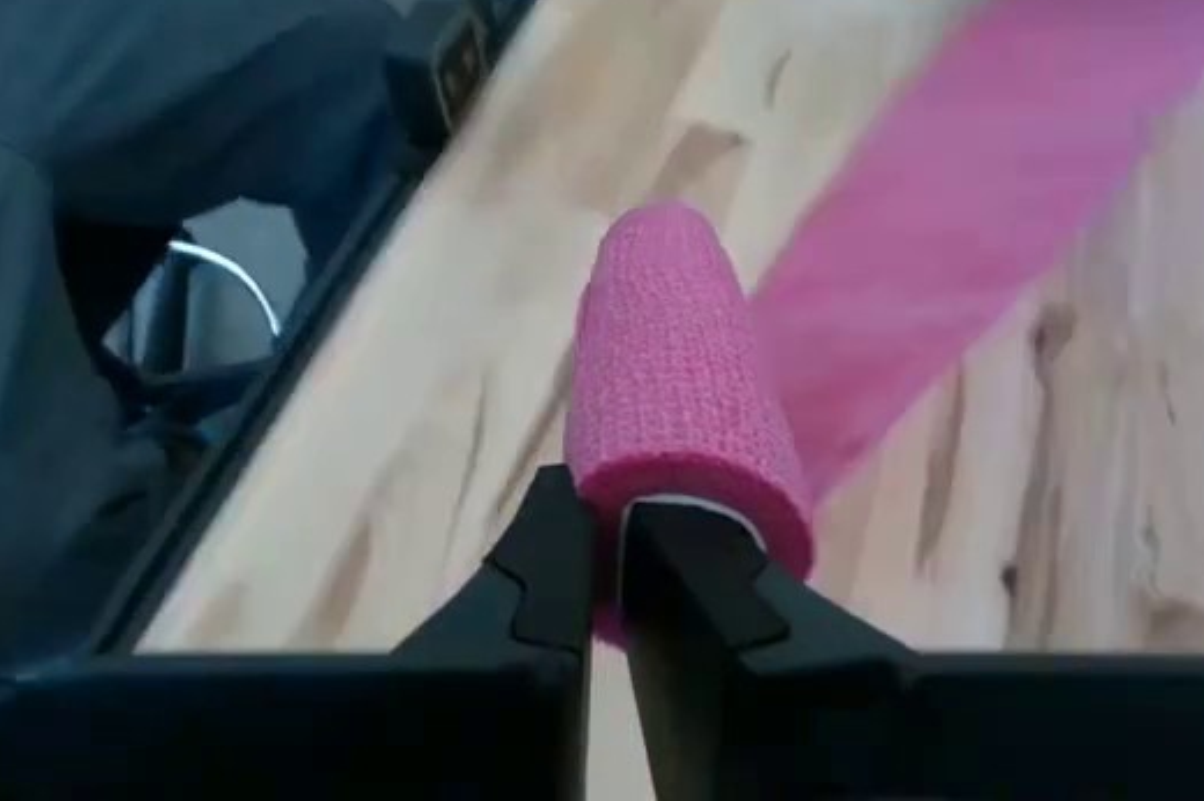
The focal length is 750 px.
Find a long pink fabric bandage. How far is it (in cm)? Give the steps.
Pixel: (989, 165)
Edges: (894, 102), (1063, 249)
Size in pixels = sqrt((1063 - 894)**2 + (249 - 102)**2) = 224 px
Actual size ~ 10.5 cm
Distance from the camera = focal length * actual size / size in pixels = 750 * 10.5 / 224 = 35.2 cm
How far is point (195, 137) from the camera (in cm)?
57.2
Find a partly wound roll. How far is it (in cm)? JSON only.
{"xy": [677, 422], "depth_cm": 9.5}
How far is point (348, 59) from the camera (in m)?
0.607
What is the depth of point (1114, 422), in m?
0.287
